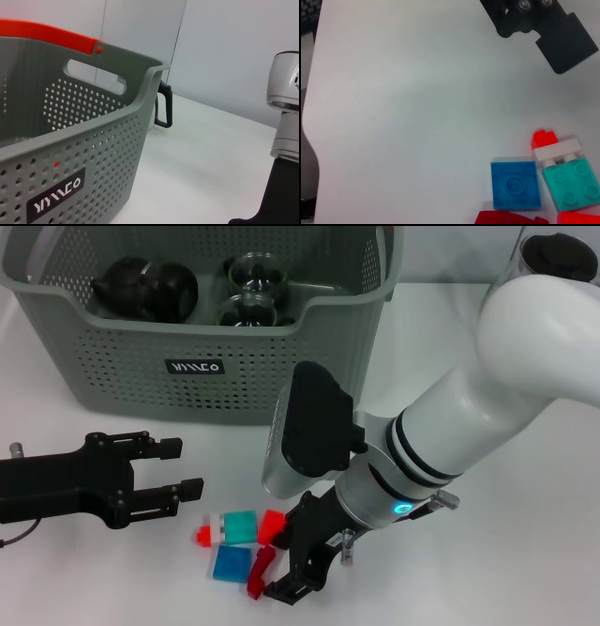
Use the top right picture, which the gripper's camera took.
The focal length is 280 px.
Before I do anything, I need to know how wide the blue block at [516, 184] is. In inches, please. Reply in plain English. Around 1.2 in, I'd say.
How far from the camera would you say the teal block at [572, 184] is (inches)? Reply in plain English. Depth: 7.6 in.
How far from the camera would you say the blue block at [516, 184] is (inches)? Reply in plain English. About 7.8 in.
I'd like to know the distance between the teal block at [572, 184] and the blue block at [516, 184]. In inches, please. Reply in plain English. Around 1.5 in, point to point.
